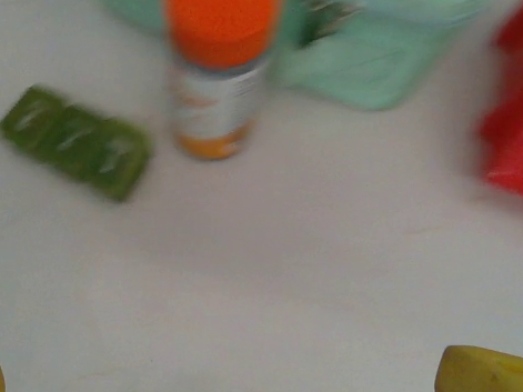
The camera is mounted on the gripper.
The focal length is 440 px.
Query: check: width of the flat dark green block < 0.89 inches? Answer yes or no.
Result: No.
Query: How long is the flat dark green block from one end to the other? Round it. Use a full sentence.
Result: At full length, the flat dark green block measures close to 4 inches.
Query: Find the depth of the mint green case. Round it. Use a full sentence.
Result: The camera sees the mint green case at a depth of 9 inches.
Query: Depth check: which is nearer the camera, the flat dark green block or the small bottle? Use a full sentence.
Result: Of the flat dark green block and the small bottle, the lower depth value goes to the small bottle.
